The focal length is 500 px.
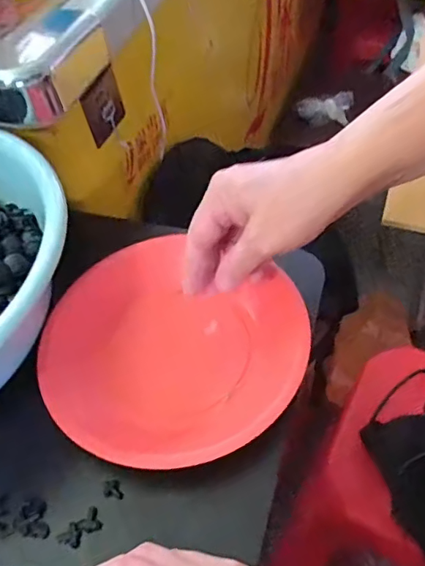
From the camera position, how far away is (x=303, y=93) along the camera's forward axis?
76.55 inches

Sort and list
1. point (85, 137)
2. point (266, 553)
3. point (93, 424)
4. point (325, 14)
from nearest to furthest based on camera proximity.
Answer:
1. point (93, 424)
2. point (85, 137)
3. point (266, 553)
4. point (325, 14)

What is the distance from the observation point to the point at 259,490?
12.62 inches

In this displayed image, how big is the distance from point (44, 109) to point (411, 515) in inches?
22.31

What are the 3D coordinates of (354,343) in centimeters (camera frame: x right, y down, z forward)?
(32.6, 13.9, 111.5)

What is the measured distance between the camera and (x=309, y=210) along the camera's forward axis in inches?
12.45

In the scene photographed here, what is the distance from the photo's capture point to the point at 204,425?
0.347 metres

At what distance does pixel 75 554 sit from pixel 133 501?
0.145 ft

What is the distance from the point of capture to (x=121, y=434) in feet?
1.132

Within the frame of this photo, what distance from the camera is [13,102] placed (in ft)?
1.389

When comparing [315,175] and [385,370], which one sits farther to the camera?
[385,370]

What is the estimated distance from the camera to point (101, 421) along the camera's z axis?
0.351 m

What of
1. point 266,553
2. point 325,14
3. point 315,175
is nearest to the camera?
point 315,175

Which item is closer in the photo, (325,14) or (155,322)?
(155,322)

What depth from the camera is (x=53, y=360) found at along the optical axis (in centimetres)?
37.5

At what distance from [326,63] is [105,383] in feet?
6.265

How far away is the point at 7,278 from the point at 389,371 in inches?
20.34

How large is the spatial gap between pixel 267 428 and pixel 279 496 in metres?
0.684

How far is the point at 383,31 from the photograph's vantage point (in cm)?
184.2

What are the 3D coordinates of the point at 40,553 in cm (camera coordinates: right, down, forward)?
(-10.6, 16.8, 31.8)

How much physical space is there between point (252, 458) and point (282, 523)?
0.697 meters

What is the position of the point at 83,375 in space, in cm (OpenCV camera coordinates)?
(-9.3, 6.8, 37.3)

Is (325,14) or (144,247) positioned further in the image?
(325,14)
